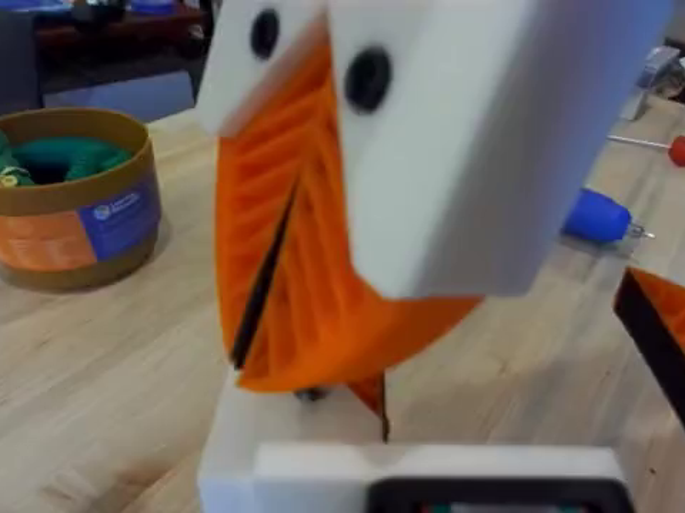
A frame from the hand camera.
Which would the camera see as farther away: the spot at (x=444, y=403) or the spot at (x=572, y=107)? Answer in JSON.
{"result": "spot at (x=444, y=403)"}
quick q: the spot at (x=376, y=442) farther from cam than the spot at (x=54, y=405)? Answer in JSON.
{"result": false}
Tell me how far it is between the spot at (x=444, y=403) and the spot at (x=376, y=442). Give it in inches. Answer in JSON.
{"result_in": 10.2}
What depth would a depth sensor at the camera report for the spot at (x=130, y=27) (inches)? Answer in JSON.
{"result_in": 56.2}
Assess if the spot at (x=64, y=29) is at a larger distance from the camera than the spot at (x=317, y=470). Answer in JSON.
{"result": true}
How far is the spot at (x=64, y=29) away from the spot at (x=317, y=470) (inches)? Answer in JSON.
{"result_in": 59.2}
